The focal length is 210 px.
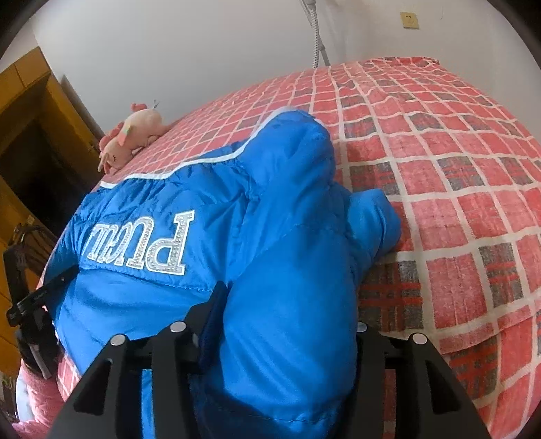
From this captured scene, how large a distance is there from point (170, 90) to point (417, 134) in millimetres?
1379

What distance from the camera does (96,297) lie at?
134mm

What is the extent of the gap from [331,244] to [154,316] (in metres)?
0.118

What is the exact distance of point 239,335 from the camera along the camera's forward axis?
0.066 m

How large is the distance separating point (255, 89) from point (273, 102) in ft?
0.853

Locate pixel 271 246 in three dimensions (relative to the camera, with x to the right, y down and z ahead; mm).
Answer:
(0, 12, 92)

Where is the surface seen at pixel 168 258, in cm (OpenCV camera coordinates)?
(-7.4, 2.7, 13.9)

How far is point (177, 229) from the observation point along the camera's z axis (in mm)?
152

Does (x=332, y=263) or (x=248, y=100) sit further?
(x=248, y=100)

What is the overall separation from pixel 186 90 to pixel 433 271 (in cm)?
139.6

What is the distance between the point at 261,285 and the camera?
0.257ft

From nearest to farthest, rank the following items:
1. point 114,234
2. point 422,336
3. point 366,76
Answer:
point 422,336, point 114,234, point 366,76

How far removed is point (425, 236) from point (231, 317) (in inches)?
5.20

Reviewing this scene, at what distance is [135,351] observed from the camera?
5.9 cm

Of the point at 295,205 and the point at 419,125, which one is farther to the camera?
the point at 419,125

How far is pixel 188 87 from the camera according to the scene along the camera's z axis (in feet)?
3.384

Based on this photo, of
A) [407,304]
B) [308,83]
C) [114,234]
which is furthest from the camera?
[308,83]

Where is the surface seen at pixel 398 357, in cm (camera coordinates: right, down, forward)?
(5.0, 5.2, 5.7)

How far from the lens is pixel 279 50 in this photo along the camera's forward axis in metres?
0.796

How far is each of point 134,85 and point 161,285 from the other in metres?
1.576

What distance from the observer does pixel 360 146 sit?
8.04 inches

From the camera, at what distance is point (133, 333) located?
104mm

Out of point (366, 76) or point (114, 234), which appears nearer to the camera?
point (114, 234)
